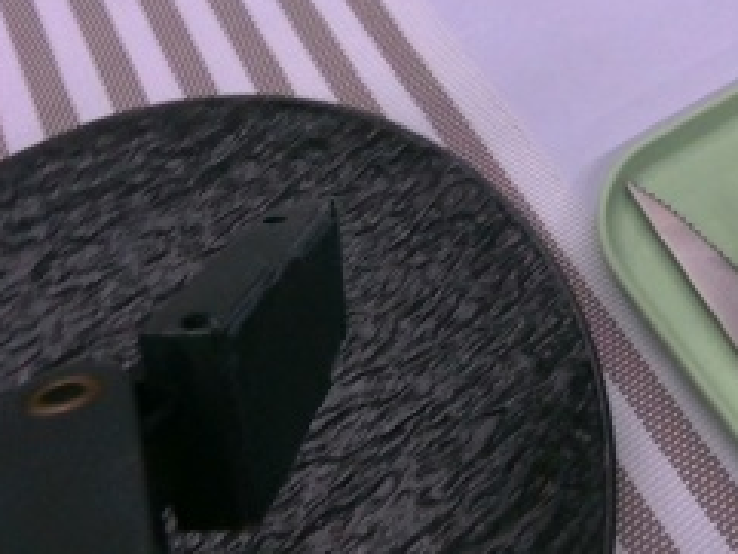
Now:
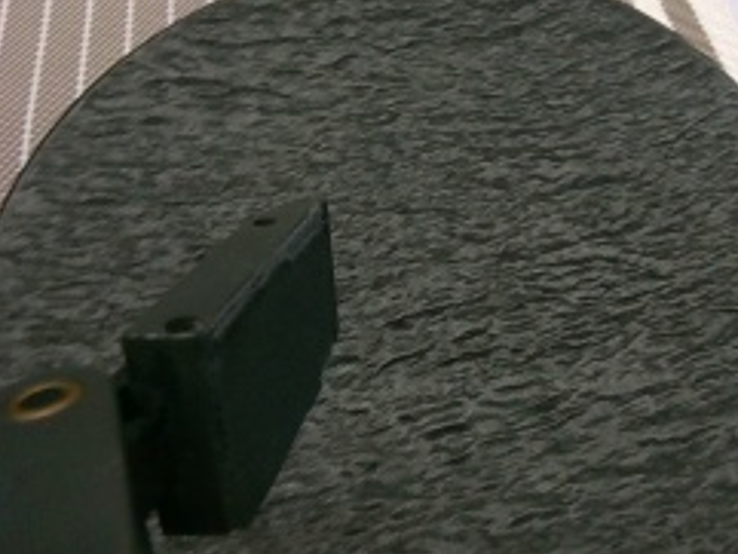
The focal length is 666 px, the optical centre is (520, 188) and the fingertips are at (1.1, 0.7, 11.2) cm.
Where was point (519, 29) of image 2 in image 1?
[224, 165]
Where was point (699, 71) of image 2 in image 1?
[417, 154]
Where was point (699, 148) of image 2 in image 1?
[435, 238]
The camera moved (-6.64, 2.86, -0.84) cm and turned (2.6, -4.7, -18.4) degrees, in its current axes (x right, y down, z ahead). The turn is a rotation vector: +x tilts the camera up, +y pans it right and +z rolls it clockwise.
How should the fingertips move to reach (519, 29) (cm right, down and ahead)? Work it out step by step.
In image 1: (224, 165)
Lens distortion: small
Corrected for the turn = (224, 165) rotated by (-2.6, 4.7, 18.4) degrees = (304, 114)
Shift in x = 304 - 519 = -215 px
Pixels from centre = 304 - 520 = -216 px
Depth = (focal length × move right - pixels from centre × move ahead) / shift = (666 × (-6.64) - (-216) × (-0.84)) / (-215) = (-4422.24 - 181.44) / (-215) = -4603.68 / (-215) = 21.4 cm
Right of the camera = (x - centre x) × depth / focal length = (519 - 520) × 21.4 / 666 = 0.0 cm
Down from the camera = (y - centre y) × depth / focal length = (29 - 188) × 21.4 / 666 = -5.1 cm
From the fingertips = (right, down, depth) - fingertips = (0.0, -5.1, 21.4) - (1.1, 0.7, 11.2) = (-1.1, -5.8, 10.2) cm
Is that point where the fingertips would close? no
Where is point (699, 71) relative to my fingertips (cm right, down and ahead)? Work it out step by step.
In image 1: (417, 154)
Lens distortion: small
Corrected for the turn = (417, 154) rotated by (-2.6, 4.7, 18.4) degrees = (483, 162)
Shift in x = 483 - 699 = -216 px
Pixels from centre = 483 - 520 = -37 px
Depth = (focal length × move right - pixels from centre × move ahead) / shift = (666 × (-6.64) - (-37) × (-0.84)) / (-216) = (-4422.24 - 31.08) / (-216) = -4453.32 / (-216) = 20.6 cm
Right of the camera = (x - centre x) × depth / focal length = (699 - 520) × 20.6 / 666 = 5.5 cm
Down from the camera = (y - centre y) × depth / focal length = (71 - 188) × 20.6 / 666 = -3.6 cm
From the fingertips = (right, down, depth) - fingertips = (5.5, -3.6, 20.6) - (1.1, 0.7, 11.2) = (4.4, -4.3, 9.4) cm
Is that point where the fingertips would close? no
